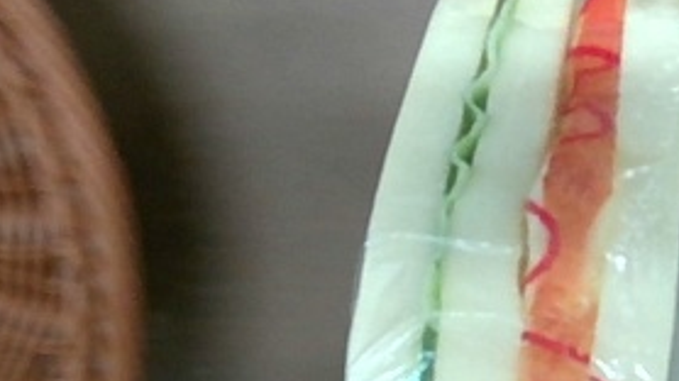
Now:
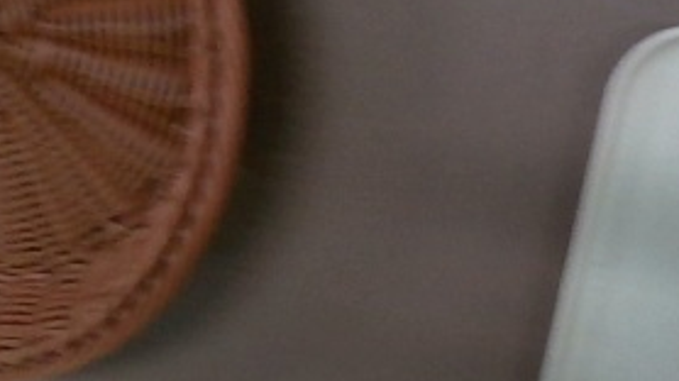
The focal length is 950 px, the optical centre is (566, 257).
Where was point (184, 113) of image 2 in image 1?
[60, 265]
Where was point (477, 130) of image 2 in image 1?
hidden
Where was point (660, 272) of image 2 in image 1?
out of view
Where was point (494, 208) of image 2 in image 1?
hidden
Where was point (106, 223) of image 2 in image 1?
out of view
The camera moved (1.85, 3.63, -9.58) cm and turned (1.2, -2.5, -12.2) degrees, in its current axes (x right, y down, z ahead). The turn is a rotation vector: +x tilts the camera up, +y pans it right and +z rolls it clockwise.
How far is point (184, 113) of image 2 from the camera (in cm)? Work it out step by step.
In image 1: (60, 265)
Lens distortion: small
Without the rotation = (60, 265) rotated by (-1.2, 2.5, 12.2) degrees = (119, 184)
Parallax in y = 184 - 113 = 71 px
Pixels from centre = 184 - 257 = -73 px
Depth = (focal length * move down - pixels from centre * move ahead) / parallax = (950 * 3.63 - (-73) * (-9.58)) / 71 = (3448.5 - 699.34) / 71 = 2749.16 / 71 = 38.7 cm
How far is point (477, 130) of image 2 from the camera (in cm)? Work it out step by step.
In image 1: hidden, so can't triangulate
Depth ~ 39.1 cm
